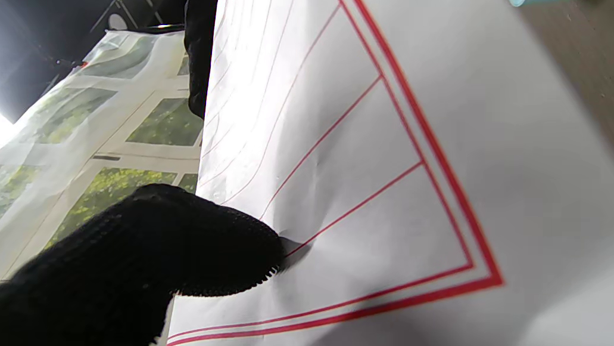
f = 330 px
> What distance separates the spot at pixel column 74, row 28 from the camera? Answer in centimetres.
It's roughly 246.0 centimetres from the lens.
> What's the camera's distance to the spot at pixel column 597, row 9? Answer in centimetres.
I'd estimate 31.7 centimetres.
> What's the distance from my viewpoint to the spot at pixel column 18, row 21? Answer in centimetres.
About 206.2 centimetres.
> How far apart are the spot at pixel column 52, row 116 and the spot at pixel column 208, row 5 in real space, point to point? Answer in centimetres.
approx 88.6 centimetres
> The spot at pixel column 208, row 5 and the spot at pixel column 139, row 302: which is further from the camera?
Probably the spot at pixel column 208, row 5.
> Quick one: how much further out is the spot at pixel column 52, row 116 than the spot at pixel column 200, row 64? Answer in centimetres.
About 64.2 centimetres further away.
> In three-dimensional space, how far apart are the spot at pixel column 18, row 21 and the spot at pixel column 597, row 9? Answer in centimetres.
approx 282.0 centimetres
